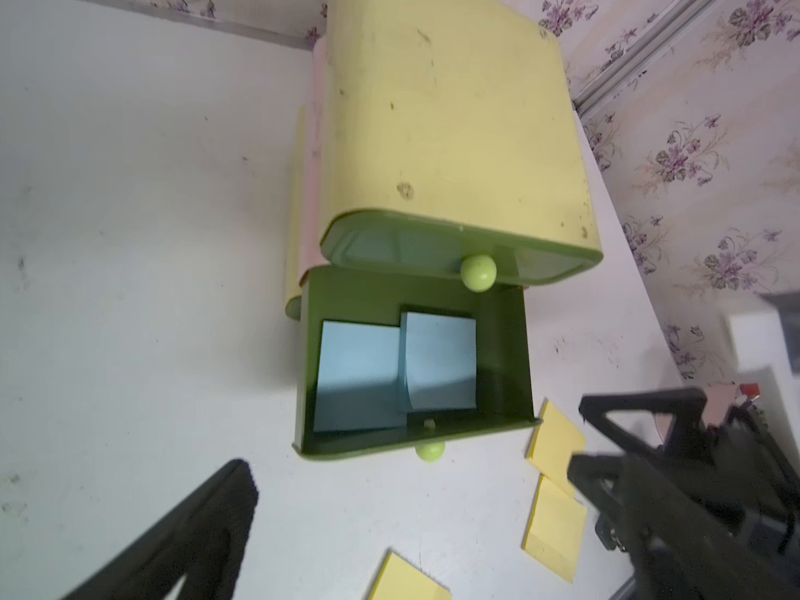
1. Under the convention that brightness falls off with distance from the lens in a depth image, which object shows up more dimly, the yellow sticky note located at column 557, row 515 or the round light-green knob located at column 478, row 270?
The yellow sticky note
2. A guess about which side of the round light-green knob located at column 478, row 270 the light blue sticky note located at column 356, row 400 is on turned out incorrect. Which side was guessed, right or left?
Right
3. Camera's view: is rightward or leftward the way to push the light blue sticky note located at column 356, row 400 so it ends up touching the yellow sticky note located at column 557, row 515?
Rightward
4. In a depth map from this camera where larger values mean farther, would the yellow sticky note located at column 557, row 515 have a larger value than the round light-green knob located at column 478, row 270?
Yes
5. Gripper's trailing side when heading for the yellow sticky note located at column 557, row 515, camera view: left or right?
Left
